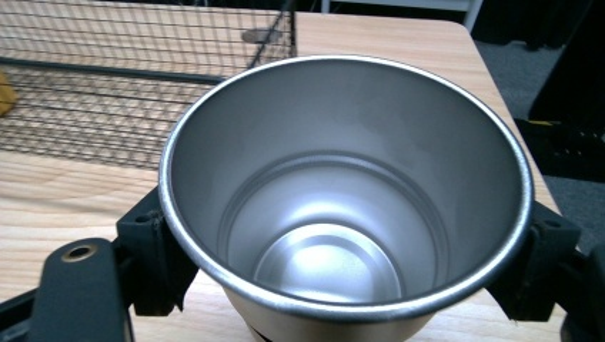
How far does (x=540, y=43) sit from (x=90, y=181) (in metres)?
2.240

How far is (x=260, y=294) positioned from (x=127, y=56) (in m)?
0.376

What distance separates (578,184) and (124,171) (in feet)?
4.381

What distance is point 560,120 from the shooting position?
1117 mm

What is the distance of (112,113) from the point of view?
0.263m

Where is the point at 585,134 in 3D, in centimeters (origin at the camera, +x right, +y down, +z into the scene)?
(97.6, -12.4, 105.9)

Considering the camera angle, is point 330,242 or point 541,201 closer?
point 330,242

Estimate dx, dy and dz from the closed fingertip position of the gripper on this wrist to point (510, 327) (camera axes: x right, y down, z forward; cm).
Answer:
(8.9, 6.7, 3.2)

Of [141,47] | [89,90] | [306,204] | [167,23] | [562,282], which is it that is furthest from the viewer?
[167,23]

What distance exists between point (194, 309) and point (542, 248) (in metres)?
0.144

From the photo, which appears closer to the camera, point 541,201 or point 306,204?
point 306,204

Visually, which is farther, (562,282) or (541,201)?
(541,201)

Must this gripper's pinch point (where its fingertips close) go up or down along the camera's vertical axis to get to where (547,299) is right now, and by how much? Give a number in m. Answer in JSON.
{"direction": "down", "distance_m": 0.022}

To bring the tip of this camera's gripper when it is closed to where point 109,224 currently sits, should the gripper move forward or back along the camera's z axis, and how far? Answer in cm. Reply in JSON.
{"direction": "forward", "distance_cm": 7.4}

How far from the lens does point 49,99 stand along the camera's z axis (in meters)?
0.278

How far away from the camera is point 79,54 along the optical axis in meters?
0.341

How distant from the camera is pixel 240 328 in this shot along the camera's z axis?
14.5 cm

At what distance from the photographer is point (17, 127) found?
0.251 meters

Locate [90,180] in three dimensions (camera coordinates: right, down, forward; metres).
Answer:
(-0.145, 0.007, 0.211)

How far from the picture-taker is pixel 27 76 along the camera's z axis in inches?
12.18

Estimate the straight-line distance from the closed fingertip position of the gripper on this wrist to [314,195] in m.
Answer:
0.007

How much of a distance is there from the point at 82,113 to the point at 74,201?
0.103m

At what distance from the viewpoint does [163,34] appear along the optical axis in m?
0.379

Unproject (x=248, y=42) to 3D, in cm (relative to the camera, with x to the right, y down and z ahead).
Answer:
(-6.2, -15.1, 36.2)

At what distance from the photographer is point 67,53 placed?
1.133ft

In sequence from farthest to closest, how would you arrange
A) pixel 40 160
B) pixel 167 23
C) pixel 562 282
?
pixel 167 23
pixel 40 160
pixel 562 282

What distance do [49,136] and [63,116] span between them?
0.085 feet
